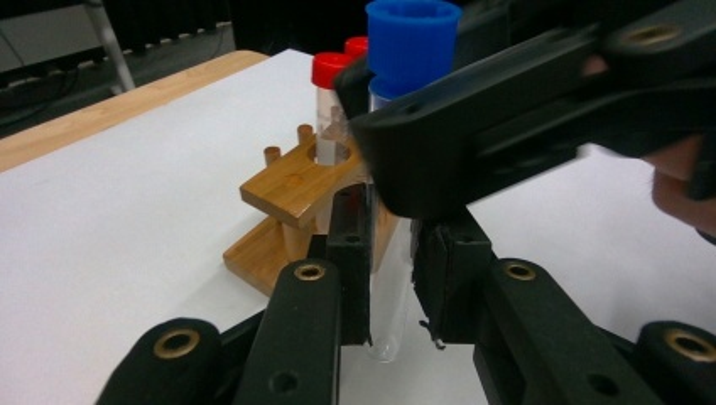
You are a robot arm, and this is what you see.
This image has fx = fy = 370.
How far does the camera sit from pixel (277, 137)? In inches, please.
Close to 13.8 in.
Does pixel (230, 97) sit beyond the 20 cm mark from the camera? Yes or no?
Yes
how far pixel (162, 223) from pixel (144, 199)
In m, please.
Around 0.034 m, point to point.
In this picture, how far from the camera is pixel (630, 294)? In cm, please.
About 23.9 cm from the camera.
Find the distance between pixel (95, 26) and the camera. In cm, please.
Around 136.7 cm.
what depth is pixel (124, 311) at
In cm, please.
Pixel (124, 311) sits about 21.1 cm away.
